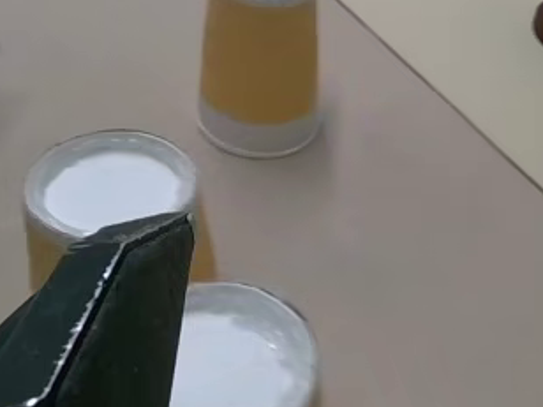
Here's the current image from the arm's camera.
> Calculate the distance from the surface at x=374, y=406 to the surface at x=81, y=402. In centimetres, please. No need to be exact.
The surface at x=81, y=402 lies at a distance from the surface at x=374, y=406 of about 21 cm.
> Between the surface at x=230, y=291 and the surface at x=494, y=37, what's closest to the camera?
For the surface at x=230, y=291 versus the surface at x=494, y=37, closer to the camera is the surface at x=230, y=291.
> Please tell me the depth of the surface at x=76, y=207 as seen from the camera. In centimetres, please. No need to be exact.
The surface at x=76, y=207 sits 22 cm from the camera.
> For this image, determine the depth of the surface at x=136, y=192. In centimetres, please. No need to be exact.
From the viewpoint of this photo, the surface at x=136, y=192 is 22 cm away.
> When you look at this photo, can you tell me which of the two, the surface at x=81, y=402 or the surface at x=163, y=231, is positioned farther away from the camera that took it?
Depth comparison of the surface at x=81, y=402 and the surface at x=163, y=231: the farther is the surface at x=163, y=231.
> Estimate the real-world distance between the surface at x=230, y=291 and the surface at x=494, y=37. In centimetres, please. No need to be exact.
A string stretched from the surface at x=230, y=291 to the surface at x=494, y=37 would measure 37 cm.
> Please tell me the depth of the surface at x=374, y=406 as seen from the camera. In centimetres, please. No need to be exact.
The scene depth at the surface at x=374, y=406 is 26 cm.
